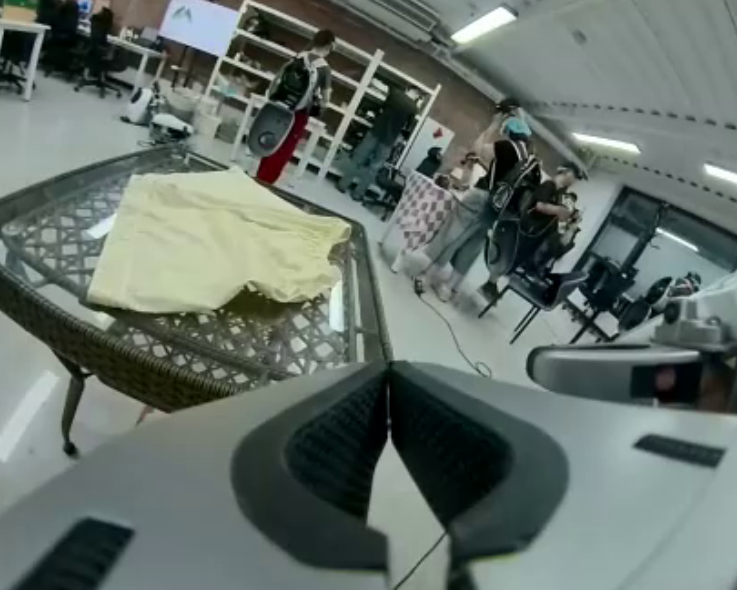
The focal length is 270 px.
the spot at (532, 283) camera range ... 2.12 meters
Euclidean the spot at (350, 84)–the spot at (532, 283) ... 3.37 meters
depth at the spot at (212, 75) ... 2.64 meters
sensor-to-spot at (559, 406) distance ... 0.07 meters
